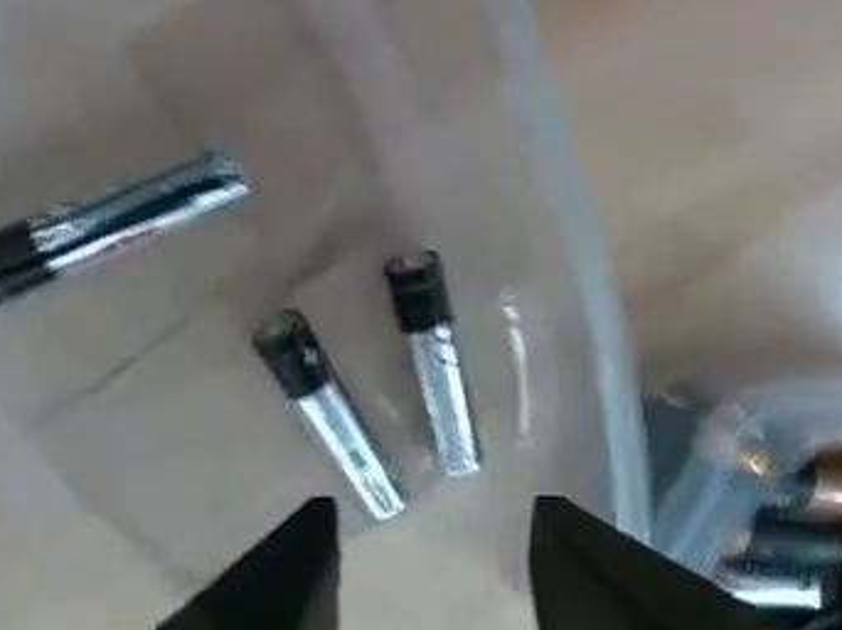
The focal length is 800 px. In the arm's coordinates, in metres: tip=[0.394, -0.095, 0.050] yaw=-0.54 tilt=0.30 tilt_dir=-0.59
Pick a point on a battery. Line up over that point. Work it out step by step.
Battery: pixel (286, 343)
Spot straight below the gripper: (346, 402)
Gap right in the picture ≈ -0.012 m
Gap up in the picture ≈ 0.014 m
Picture right, in the arm's axes = (cos(yaw), sin(yaw)) = (cos(-0.54), sin(-0.54)) = (0.858, -0.514)
Picture up, in the arm's axes = (-sin(yaw), cos(yaw)) = (0.514, 0.858)
Move = gap right × picture right + gap up × picture up = -0.012 × (0.858, -0.514) + 0.014 × (0.514, 0.858) = (-0.003, 0.018) m
New position = tip + move = (0.394, -0.095) + (-0.003, 0.018) = (0.391, -0.077) m
Distance to move = √((-0.003)² + 0.018²) = 0.018 m
Lined up before the move (within 0.02 m)? 0.018 < 0.02, so yes
